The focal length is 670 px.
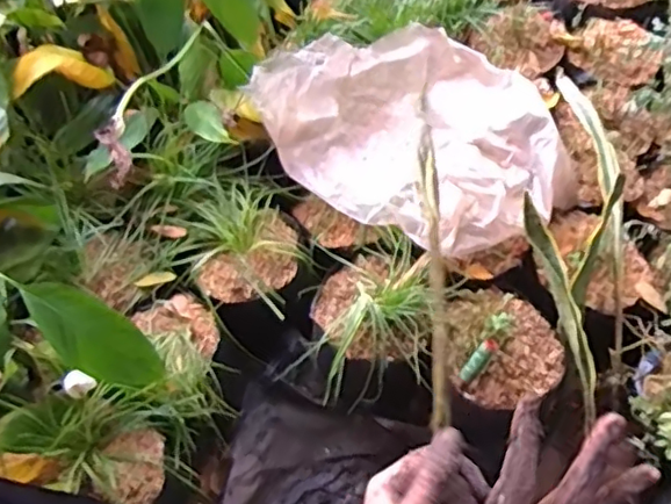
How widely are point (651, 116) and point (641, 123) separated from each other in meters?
0.02

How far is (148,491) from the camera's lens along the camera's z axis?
0.72 meters

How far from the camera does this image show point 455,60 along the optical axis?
36.32 inches

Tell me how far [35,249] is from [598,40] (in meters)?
0.91

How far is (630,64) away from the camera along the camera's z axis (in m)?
1.06

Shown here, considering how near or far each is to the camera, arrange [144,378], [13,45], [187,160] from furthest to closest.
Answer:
[13,45]
[187,160]
[144,378]

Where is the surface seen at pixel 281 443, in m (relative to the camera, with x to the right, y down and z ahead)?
(-0.071, 0.250, 0.876)

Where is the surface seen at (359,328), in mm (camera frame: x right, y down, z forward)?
(28, 89, 778)

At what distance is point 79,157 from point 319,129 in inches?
12.97

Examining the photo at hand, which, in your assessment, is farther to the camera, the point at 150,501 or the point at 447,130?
the point at 447,130

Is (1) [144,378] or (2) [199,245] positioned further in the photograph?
(2) [199,245]

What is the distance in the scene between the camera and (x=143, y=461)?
73.4cm

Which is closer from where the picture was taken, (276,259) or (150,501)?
(150,501)

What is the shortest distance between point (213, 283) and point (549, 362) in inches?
16.57

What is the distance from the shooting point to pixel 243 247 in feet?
2.83

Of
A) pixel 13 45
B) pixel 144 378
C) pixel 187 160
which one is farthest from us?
pixel 13 45

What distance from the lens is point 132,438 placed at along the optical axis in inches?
29.22

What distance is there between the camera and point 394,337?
77.7cm

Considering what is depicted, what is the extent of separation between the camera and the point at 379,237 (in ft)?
2.83

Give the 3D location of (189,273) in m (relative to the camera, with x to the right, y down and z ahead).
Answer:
(-0.189, 0.028, 0.866)

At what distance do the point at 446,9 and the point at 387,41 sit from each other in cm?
24.2

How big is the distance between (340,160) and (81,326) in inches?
15.84

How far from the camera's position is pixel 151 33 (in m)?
0.94
